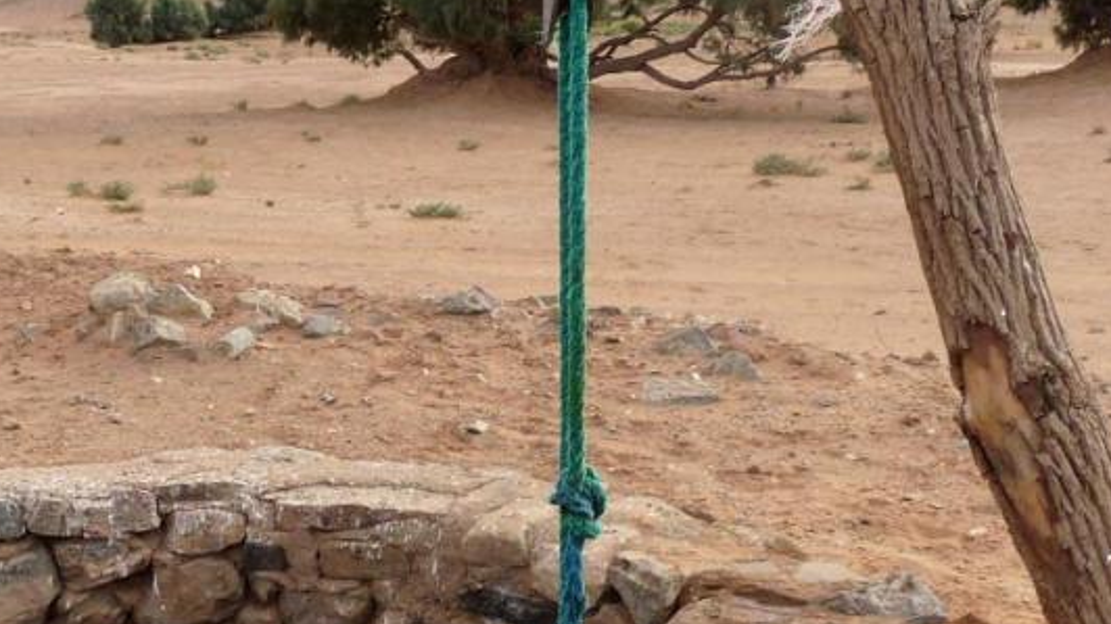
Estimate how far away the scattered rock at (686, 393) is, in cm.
650.4
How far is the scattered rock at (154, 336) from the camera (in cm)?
658.2
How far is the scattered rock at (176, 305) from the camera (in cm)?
680.9
